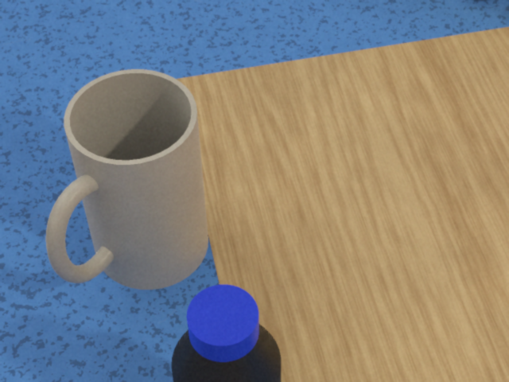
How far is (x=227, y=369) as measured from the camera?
1.302ft

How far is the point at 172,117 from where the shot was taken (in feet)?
1.743

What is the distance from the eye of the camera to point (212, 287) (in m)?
0.400

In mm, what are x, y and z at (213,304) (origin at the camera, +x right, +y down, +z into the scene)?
(-17, 47, 395)

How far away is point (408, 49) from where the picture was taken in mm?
685

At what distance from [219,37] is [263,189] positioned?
0.150 m

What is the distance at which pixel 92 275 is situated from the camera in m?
0.528

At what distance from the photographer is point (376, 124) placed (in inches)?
25.12

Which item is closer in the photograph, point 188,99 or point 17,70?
point 188,99

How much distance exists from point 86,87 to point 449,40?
11.92 inches

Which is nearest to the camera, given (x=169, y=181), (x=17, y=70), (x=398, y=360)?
(x=169, y=181)

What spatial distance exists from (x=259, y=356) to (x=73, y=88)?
0.325m

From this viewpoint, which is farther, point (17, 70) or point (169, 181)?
point (17, 70)

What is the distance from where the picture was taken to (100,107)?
0.522 meters

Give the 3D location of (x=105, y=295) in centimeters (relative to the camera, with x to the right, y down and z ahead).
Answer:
(-8.8, 6.1, 55.4)

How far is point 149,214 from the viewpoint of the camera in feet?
1.648

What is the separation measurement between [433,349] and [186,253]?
15.0 cm

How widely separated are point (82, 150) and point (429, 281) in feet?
0.719

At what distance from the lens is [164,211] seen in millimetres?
505

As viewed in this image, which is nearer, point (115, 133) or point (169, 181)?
point (169, 181)

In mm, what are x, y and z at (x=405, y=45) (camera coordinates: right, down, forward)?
(110, -106, 688)

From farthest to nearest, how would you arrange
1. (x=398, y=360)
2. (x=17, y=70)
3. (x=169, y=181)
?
(x=17, y=70), (x=398, y=360), (x=169, y=181)

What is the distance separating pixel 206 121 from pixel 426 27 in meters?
0.187
